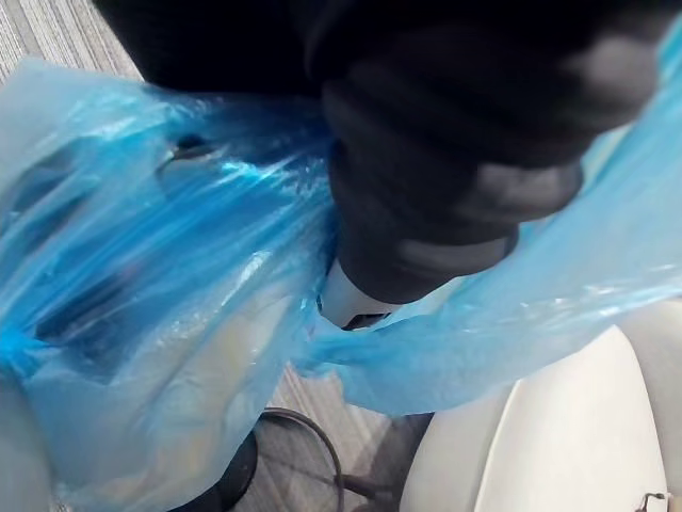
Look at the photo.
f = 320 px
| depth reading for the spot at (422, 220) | 6.7 cm |
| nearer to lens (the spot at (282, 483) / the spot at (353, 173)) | the spot at (353, 173) |
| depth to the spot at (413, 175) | 6.1 cm |
